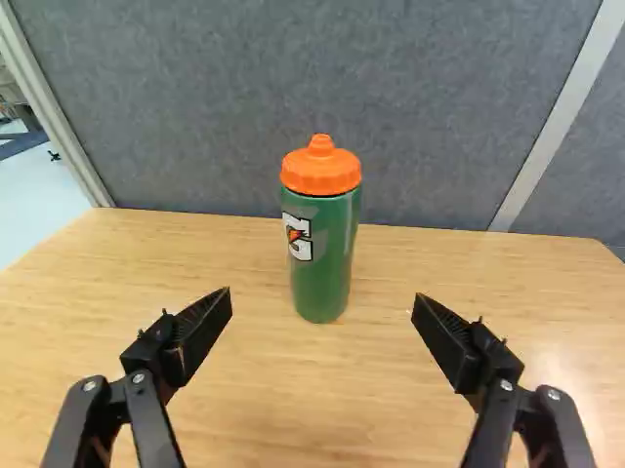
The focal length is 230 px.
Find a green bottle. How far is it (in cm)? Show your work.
Pixel: (322, 254)
Edge pixels: (284, 228), (356, 228)
Apparent size = 356 - 284 = 72 px
Physical size ≈ 6.7 cm
Distance from the camera = focal length * physical size / apparent size = 230 * 6.7 / 72 = 21.4 cm
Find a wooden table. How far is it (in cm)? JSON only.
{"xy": [322, 400], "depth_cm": 23.3}
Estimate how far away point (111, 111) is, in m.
0.39
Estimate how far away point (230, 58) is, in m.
0.34
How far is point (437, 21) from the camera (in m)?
0.29
